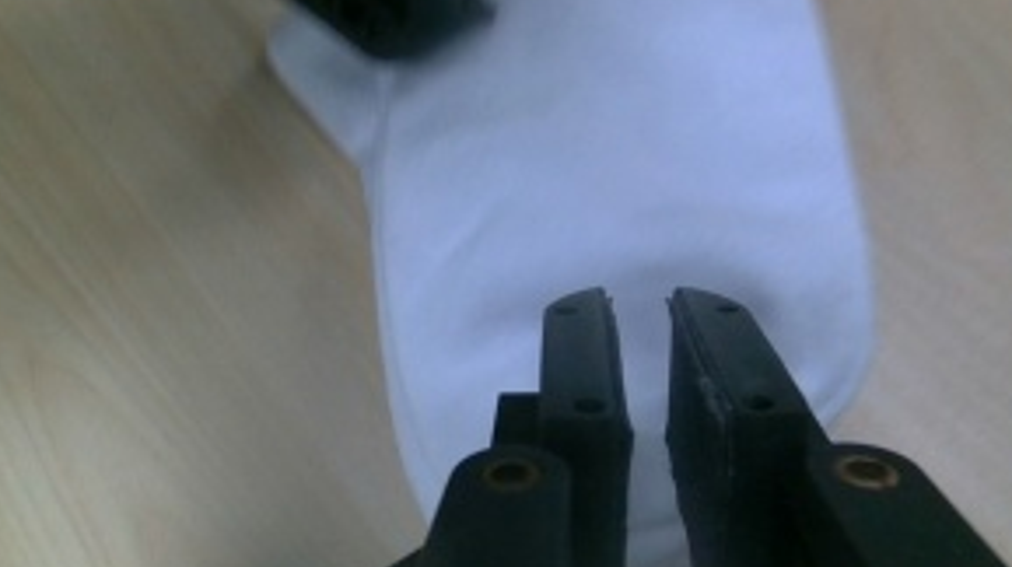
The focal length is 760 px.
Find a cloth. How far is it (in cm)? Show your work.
Position in the image: (621, 152)
Edges: (374, 288), (846, 154)
Size in pixels = √((846 − 374)² + (288 − 154)²) = 491 px
True size ≈ 9.6 cm
Distance from the camera = focal length × true size ÷ size in pixels = 760 × 9.6 ÷ 491 = 14.9 cm
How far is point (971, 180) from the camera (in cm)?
14.5
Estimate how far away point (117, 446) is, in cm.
15.8
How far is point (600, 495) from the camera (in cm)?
7.1
